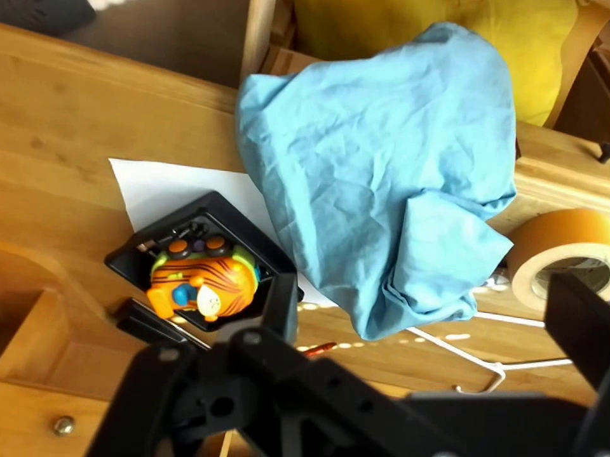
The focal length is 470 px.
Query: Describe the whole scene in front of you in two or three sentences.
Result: I'm looking down at a wooden surface with a crumpled light blue cloth in the middle and a roll of orange-tan tape to its right. To the left, a colourful toy with orange and black stripes sits in a black tray, near a white sheet. A white wire hanger lies near the bottom right, a yellow fabric item is at the top, and dark gripper parts show at the bottom and right edges.
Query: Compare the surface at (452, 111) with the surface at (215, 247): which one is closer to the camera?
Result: The surface at (452, 111) is closer to the camera.
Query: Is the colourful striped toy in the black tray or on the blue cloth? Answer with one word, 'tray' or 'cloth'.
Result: Tray
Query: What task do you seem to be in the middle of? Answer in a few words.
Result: Possibly tidying or sorting objects
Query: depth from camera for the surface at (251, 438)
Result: It's roughly 11.2 centimetres from the lens.
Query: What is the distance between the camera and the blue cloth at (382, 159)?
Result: I'd say 40.7 centimetres.
